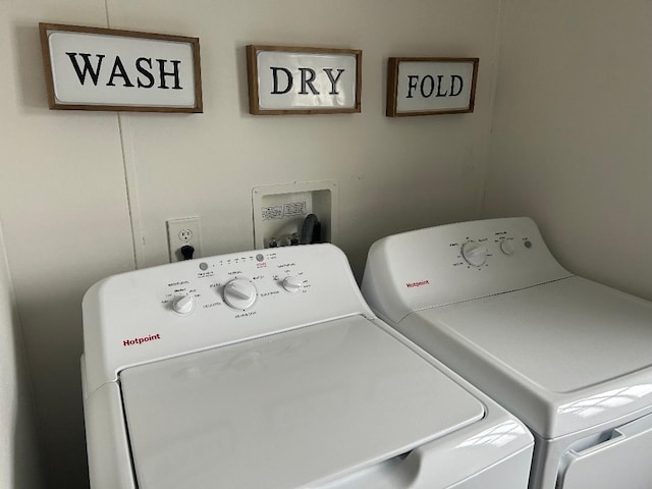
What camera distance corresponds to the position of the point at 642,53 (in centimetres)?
112

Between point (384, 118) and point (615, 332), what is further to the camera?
point (384, 118)

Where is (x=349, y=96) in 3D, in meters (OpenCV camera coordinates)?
(0.06, -0.37, 1.28)

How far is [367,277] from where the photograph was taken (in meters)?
1.21

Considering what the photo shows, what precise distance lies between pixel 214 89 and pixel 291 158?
25 cm

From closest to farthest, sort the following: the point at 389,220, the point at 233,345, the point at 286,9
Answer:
the point at 233,345
the point at 286,9
the point at 389,220

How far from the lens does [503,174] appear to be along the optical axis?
5.03 ft

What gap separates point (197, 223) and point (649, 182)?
1.04 metres

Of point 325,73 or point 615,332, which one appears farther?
point 325,73

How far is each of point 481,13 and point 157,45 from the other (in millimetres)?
915

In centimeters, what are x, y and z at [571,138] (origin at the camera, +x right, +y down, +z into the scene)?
(63, -27, 131)

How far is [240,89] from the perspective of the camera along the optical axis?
3.84ft

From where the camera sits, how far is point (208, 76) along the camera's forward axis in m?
1.13

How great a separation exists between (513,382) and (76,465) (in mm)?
1026

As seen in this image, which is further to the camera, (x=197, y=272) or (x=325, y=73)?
(x=325, y=73)

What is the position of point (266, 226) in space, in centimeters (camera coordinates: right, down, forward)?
(-15, -5, 131)

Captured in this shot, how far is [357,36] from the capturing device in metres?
1.28

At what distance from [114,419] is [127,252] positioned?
49cm

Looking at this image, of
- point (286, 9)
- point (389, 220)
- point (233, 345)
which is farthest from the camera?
point (389, 220)

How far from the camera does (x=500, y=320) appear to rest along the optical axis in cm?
107

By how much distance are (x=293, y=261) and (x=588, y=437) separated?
2.07ft

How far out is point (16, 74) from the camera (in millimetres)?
955

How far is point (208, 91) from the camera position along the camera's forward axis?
3.73 ft
